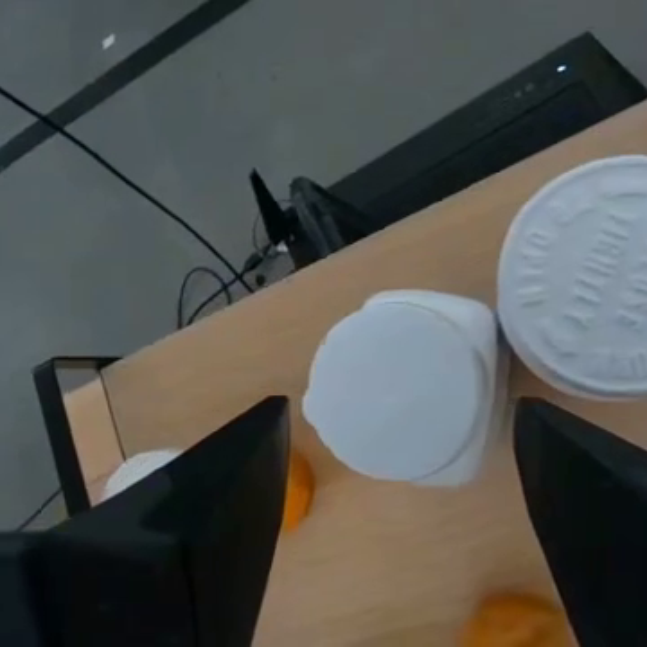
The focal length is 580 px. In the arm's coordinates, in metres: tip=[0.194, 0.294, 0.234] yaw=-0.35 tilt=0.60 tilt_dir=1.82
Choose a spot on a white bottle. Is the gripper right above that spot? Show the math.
White bottle: at (405, 398)
Going straight down, the gripper lands at: (432, 427)
Offset right in the picture: about -0.005 m
Offset up in the picture: about 0.006 m
Picture right, in the arm's axes = (cos(yaw), sin(yaw)) = (cos(-0.35), sin(-0.35)) = (0.939, -0.343)
Picture up, in the arm's axes = (-sin(yaw), cos(yaw)) = (0.343, 0.939)
Move = offset right * picture right + offset up * picture up = -0.005 * (0.939, -0.343) + 0.006 * (0.343, 0.939) = (-0.003, 0.007) m
Goal = tip + move = (0.194, 0.294) + (-0.003, 0.007) = (0.191, 0.301) m
Length of the move = sqrt((-0.003)^2 + 0.007^2) = 0.008 m
Lined up (within 0.02 m)? 0.008 < 0.02, so yes
